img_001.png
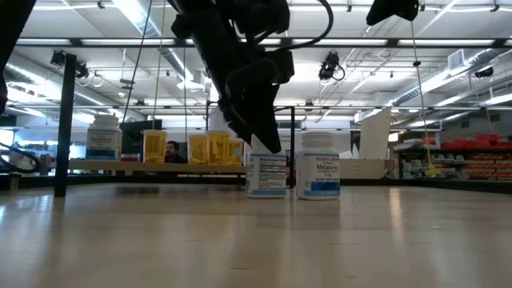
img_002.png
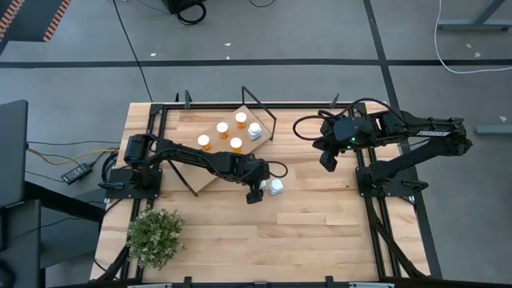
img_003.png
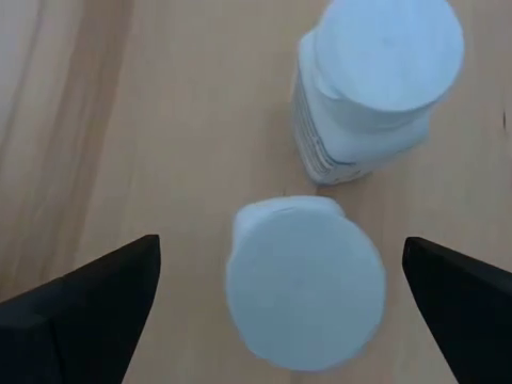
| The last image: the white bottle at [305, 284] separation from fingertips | 1.1 in |
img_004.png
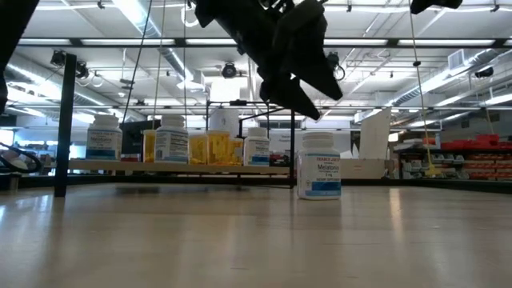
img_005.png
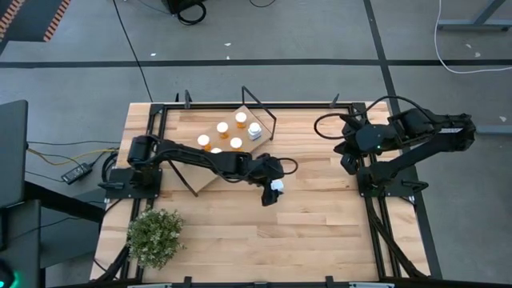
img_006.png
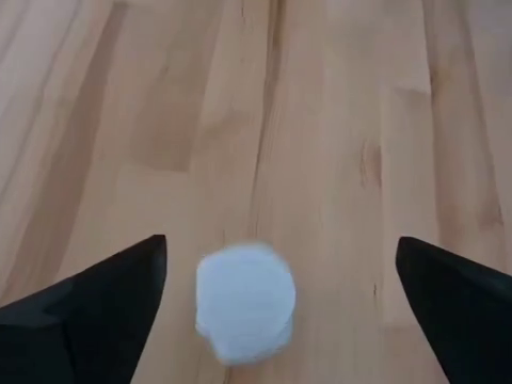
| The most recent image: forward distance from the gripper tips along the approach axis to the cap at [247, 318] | 0.4 in |
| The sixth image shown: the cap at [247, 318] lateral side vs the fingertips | Left |
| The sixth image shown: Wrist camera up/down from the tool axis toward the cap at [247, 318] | Down |
